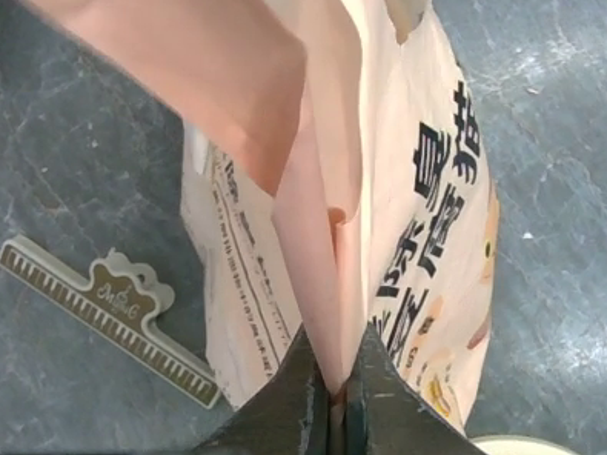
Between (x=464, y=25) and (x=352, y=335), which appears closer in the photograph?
(x=352, y=335)

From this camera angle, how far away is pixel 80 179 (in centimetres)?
39.0

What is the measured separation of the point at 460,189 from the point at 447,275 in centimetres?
3.1

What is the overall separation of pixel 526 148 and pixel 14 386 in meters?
0.322

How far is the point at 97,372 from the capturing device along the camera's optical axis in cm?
38.6

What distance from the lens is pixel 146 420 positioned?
1.253ft

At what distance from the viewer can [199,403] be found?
1.240ft

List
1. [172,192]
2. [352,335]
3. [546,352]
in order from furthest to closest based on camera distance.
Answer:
[172,192] > [546,352] > [352,335]

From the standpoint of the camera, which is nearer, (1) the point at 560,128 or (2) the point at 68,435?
(1) the point at 560,128

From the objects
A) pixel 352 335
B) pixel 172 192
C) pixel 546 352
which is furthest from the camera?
pixel 172 192

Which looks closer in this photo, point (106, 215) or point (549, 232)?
point (549, 232)

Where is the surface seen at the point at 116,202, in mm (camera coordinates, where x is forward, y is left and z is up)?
(387, 106, 14)

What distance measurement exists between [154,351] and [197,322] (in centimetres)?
2.8

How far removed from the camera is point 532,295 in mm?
360

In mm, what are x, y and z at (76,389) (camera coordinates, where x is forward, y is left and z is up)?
(387, 130, -94)

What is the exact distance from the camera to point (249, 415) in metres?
0.090

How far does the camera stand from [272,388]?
0.101 meters

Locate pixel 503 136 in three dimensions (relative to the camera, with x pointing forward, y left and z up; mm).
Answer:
(364, -111, 51)

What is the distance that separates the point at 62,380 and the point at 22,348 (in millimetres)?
30

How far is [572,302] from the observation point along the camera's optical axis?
1.173 feet

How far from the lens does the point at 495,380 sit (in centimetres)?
36.1

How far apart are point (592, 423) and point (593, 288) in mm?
76
